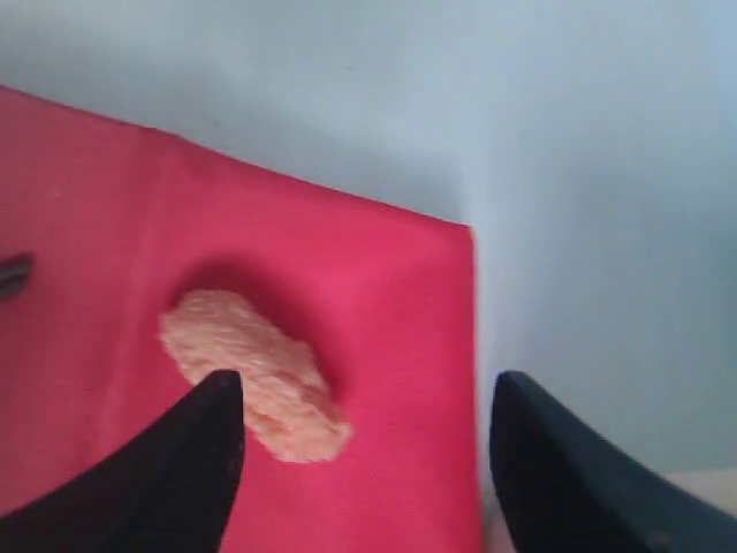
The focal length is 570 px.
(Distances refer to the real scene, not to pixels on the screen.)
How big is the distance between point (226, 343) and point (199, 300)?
19 millimetres

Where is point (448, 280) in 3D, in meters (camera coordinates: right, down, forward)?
(0.035, 0.011, 0.238)

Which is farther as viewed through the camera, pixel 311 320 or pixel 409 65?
pixel 409 65

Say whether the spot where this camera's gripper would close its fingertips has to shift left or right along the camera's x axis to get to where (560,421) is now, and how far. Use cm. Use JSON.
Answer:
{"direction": "right", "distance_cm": 3.3}

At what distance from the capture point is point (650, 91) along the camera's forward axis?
394 millimetres

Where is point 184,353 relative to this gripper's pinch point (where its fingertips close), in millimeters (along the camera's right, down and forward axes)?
(-58, 0, 63)

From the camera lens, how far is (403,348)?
226 mm

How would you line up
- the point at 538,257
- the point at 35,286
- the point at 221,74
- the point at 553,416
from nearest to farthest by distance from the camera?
the point at 553,416, the point at 35,286, the point at 221,74, the point at 538,257

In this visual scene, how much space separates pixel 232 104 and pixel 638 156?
0.839 ft

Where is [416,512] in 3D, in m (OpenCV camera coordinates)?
(0.018, 0.095, 0.209)

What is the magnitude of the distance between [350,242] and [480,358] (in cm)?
8.1

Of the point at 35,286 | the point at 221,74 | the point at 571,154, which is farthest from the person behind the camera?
the point at 571,154

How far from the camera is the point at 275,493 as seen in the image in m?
0.195

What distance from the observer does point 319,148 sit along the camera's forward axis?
10.19 inches

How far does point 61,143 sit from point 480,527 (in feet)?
0.680

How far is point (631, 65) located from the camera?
0.395 m

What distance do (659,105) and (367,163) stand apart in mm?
243

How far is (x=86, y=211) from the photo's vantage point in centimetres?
20.1

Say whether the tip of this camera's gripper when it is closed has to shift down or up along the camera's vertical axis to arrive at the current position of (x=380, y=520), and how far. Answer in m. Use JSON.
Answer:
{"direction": "down", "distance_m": 0.063}

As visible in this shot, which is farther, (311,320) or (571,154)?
(571,154)

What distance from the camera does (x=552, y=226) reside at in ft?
0.994

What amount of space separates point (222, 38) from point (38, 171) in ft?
0.337

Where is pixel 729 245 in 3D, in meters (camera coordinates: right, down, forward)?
(0.234, -0.005, 0.369)

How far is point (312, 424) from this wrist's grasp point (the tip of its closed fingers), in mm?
69

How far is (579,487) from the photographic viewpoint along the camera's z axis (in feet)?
0.256

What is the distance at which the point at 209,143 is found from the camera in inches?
9.32

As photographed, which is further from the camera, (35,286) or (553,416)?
(35,286)
